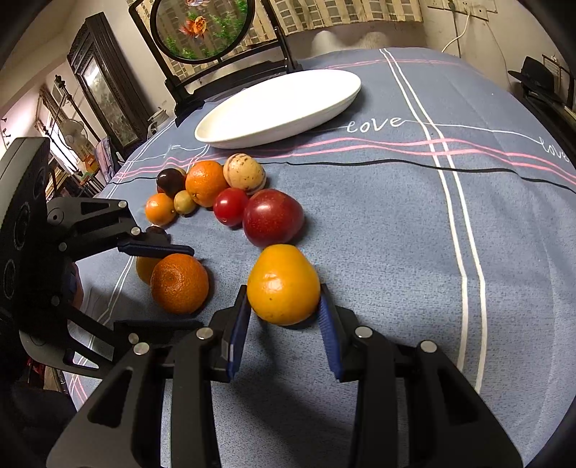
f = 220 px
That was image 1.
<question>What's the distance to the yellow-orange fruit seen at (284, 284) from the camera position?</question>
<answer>98 mm.</answer>
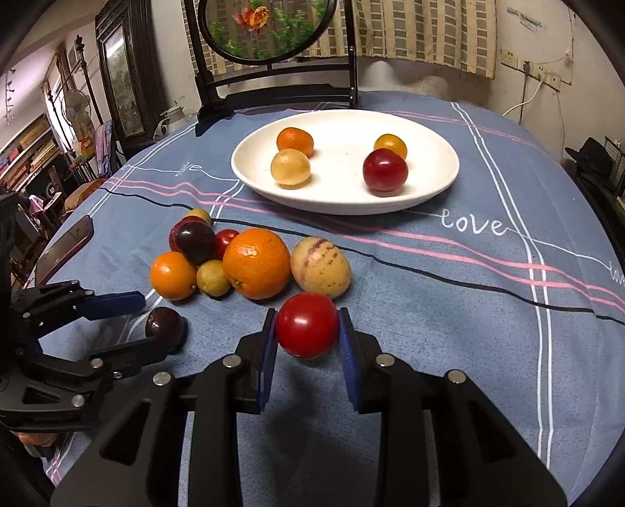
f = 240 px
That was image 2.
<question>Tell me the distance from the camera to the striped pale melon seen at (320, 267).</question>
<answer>133 mm or so.</answer>
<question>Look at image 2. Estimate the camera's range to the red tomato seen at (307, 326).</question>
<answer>103 mm from the camera.</answer>
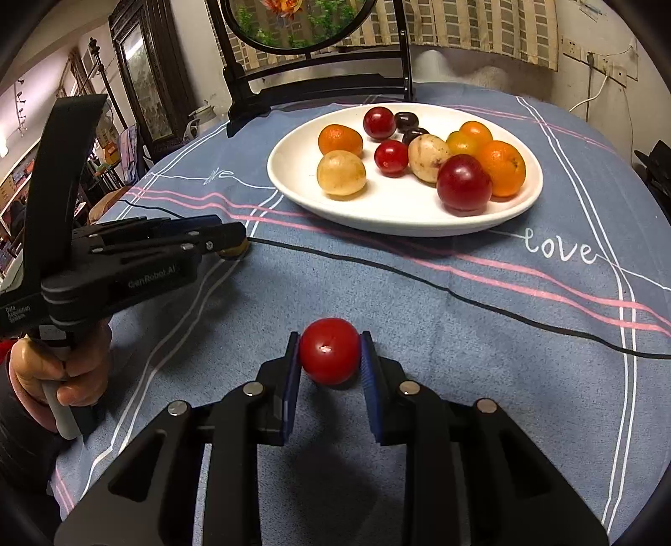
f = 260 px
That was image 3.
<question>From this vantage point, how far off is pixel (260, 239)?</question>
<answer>It's 199 mm away.</answer>
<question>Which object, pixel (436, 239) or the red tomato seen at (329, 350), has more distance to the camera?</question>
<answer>Pixel (436, 239) is the farther one.</answer>
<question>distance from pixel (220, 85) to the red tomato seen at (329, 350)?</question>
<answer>Estimated: 1597 mm.</answer>
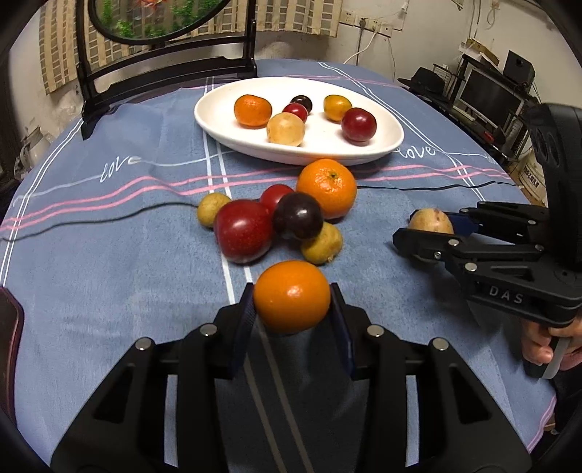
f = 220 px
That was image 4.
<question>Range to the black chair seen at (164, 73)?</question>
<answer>The depth is 296 mm.</answer>
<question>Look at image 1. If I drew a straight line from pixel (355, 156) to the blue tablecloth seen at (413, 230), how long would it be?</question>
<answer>Just about 91 mm.</answer>
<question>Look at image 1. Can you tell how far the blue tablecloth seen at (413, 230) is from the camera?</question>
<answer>Somewhere near 125 mm.</answer>
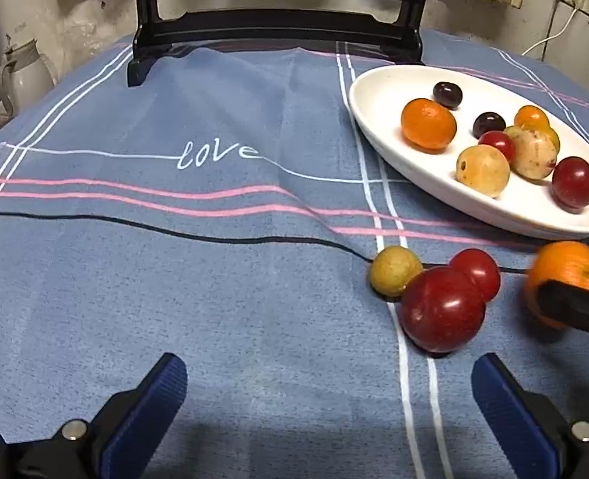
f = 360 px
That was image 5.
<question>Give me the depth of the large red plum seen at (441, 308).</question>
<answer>Depth: 137 mm.</answer>
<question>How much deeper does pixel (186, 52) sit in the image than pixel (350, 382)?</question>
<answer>274 mm behind.</answer>
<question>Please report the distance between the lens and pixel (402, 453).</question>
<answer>It's roughly 120 mm from the lens.</answer>
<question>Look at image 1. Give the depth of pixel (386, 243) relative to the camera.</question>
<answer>Its depth is about 128 mm.</answer>
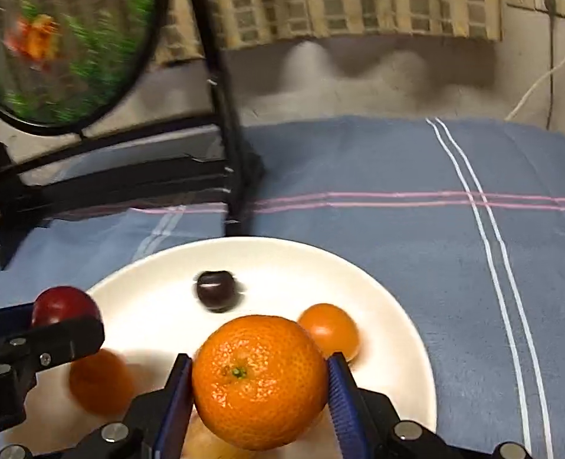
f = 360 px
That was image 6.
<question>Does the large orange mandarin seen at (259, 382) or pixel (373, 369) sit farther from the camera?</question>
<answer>I'd go with pixel (373, 369).</answer>
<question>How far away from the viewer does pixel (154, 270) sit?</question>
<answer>Looks like 267 mm.</answer>
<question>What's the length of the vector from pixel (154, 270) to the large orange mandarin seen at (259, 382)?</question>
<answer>Roughly 195 mm.</answer>
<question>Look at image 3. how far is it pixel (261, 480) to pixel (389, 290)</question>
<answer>About 125 mm.</answer>
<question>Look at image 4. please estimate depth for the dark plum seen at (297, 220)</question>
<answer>It's roughly 116 mm from the lens.</answer>
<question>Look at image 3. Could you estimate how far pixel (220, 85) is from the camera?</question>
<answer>The depth is 1072 mm.</answer>
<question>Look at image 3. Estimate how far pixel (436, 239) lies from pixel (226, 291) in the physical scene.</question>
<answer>Estimated: 151 mm.</answer>
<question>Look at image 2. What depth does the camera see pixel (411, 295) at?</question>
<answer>Around 146 mm.</answer>
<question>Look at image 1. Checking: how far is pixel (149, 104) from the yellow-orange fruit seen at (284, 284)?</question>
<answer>About 1894 mm, straight-line.</answer>
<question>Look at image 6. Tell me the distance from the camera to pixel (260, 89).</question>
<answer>Roughly 954 mm.</answer>
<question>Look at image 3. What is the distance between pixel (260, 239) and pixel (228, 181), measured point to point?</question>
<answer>They're about 119 mm apart.</answer>
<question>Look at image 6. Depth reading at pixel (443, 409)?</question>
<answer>Maybe 165 mm.</answer>
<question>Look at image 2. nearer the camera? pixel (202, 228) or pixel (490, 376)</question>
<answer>Pixel (490, 376), it seems.</answer>
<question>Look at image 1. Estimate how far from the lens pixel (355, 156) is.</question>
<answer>182 mm, roughly.</answer>
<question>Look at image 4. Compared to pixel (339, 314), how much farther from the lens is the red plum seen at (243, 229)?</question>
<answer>Approximately 29 mm.</answer>
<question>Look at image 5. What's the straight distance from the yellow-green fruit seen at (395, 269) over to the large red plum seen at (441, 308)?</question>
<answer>They're about 34 mm apart.</answer>
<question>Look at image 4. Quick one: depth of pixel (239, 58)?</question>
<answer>Depth: 337 mm.</answer>
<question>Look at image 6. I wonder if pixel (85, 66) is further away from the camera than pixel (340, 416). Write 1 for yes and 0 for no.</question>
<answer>1</answer>
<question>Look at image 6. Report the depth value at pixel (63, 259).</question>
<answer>Estimated at 348 mm.</answer>
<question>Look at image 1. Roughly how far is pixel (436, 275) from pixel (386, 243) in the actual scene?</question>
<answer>Around 38 mm, point to point.</answer>
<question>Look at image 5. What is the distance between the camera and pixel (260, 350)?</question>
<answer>Pixel (260, 350) sits about 152 mm away.</answer>
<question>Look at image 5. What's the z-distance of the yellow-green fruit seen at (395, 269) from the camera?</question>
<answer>165 mm, roughly.</answer>
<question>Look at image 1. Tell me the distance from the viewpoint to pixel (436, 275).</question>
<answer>104 mm, roughly.</answer>
